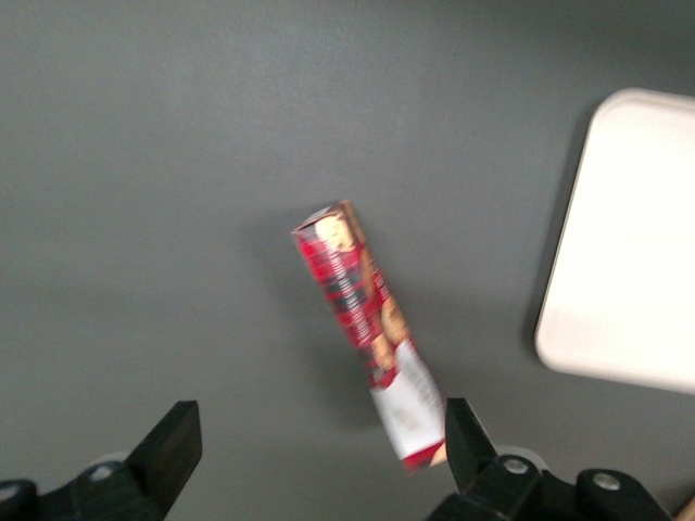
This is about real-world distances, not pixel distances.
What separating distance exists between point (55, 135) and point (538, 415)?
54.6 cm

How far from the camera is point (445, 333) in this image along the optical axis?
0.423m

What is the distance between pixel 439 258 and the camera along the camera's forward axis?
409mm

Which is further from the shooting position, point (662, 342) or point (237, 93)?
point (662, 342)

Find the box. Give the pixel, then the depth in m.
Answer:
(363, 327), 0.337 m

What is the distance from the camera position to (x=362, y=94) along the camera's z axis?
14.91 inches

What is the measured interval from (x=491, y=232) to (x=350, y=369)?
19.5cm

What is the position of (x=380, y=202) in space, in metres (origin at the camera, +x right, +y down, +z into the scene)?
(0.028, -0.060, 0.397)

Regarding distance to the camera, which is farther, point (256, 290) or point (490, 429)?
point (490, 429)

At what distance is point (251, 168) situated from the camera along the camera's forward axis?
39.1 cm

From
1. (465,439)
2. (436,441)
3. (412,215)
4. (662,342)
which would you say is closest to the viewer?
(465,439)

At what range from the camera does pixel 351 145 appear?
38.7 centimetres

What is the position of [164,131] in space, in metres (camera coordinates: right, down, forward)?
(-0.170, -0.123, 0.382)

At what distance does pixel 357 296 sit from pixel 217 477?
10.96 inches

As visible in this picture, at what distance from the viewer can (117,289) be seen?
41.1 cm

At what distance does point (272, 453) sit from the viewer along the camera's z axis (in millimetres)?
448

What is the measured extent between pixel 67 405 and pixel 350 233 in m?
0.353

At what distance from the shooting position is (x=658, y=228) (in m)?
0.404
